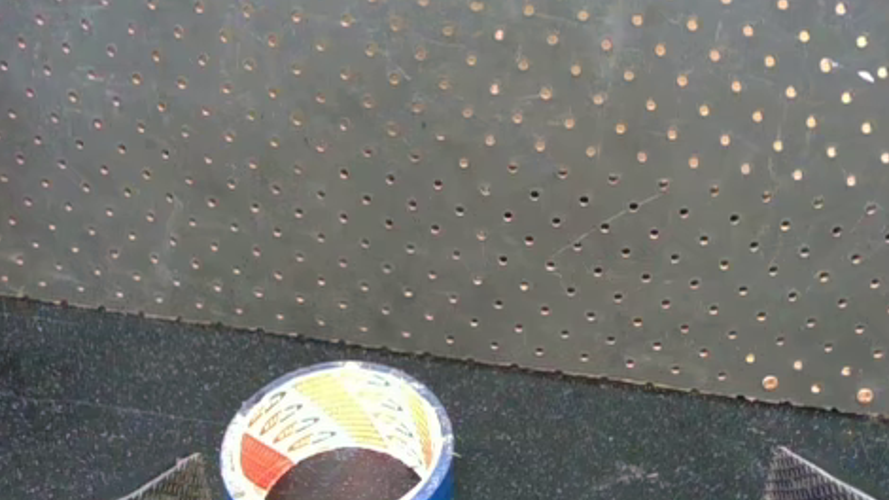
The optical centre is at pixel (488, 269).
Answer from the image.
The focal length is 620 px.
(1) Find the displacement vector from the gripper fingertips to the tape roll, in inches, with components along the camera axes, x right, y down, z forward.
Solution: [-2.7, 1.4, 7.6]
